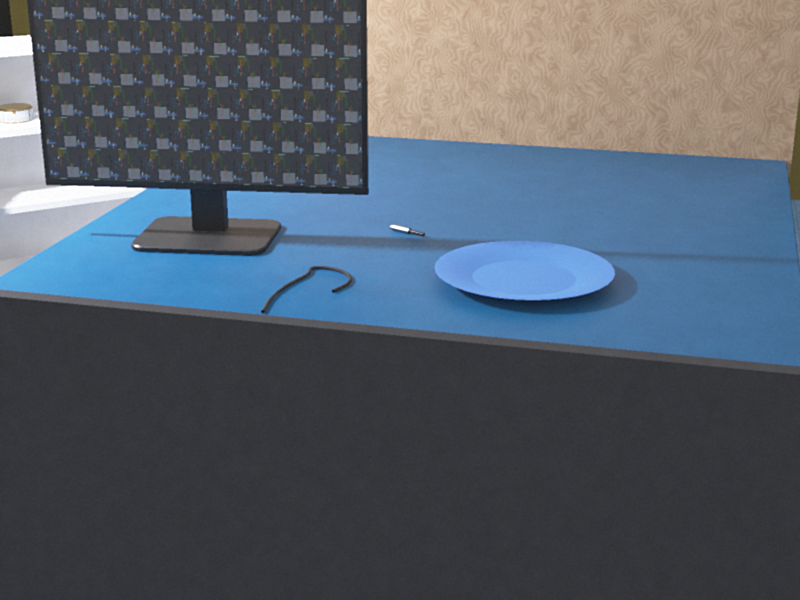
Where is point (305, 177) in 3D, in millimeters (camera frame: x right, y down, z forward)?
(-151, -196, 1997)

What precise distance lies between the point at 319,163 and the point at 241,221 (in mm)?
205

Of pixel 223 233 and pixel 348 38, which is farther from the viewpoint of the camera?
pixel 223 233

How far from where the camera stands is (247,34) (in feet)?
6.321

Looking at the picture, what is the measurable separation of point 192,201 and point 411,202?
1.369 ft

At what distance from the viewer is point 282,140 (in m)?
1.980

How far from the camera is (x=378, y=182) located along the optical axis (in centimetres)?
238.1

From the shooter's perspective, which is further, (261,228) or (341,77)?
(261,228)

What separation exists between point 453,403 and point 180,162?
0.918m

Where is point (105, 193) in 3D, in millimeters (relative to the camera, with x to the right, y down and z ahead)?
(-733, -265, 3108)

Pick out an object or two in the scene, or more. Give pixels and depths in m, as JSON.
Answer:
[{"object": "monitor", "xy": [203, 105], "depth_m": 1.974}]

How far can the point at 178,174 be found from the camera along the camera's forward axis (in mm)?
2019

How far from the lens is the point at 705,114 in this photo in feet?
8.354

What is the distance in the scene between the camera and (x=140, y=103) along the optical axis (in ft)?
6.511

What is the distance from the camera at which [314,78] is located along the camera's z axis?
1939mm

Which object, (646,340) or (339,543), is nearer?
(339,543)

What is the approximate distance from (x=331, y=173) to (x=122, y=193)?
4.185ft

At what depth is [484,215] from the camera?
7.142ft
